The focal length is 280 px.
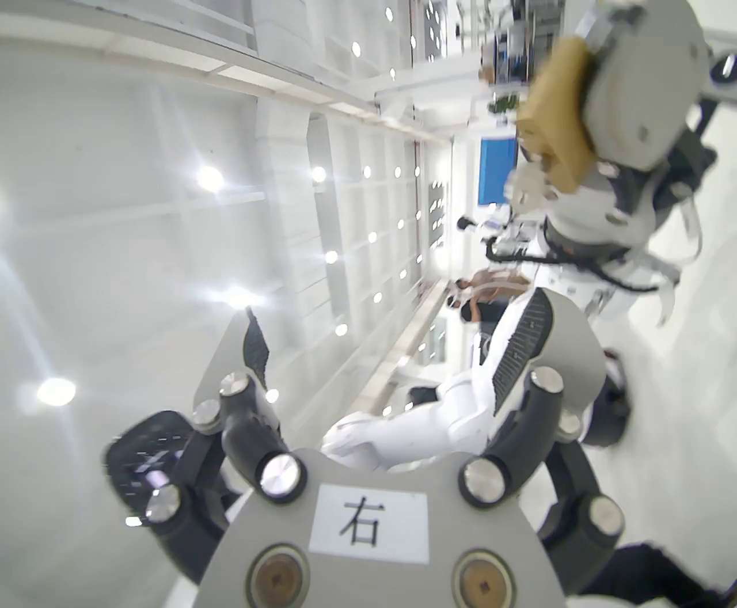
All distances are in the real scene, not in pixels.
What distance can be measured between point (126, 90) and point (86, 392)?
3.719 meters

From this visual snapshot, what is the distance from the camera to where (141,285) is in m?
3.423

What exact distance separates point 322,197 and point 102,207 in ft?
11.950

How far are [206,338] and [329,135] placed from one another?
14.802 feet

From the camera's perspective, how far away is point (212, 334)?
4.209 meters

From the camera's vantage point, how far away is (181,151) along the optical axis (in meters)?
3.594

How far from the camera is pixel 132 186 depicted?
3219mm

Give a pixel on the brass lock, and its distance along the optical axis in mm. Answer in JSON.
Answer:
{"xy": [555, 139], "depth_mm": 153}

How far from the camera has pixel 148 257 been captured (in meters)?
3.454

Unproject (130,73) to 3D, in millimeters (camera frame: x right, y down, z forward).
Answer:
(-2982, -2659, 2994)

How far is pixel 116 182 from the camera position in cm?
308.1

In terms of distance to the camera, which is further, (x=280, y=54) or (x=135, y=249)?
(x=280, y=54)

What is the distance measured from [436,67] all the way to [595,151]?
6.845 metres

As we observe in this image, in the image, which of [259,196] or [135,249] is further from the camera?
[259,196]

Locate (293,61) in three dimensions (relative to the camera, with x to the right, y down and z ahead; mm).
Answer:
(-1329, -3826, 4374)

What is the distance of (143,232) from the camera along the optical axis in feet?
11.070

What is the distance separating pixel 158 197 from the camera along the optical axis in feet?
11.358

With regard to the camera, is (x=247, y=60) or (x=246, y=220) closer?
(x=247, y=60)
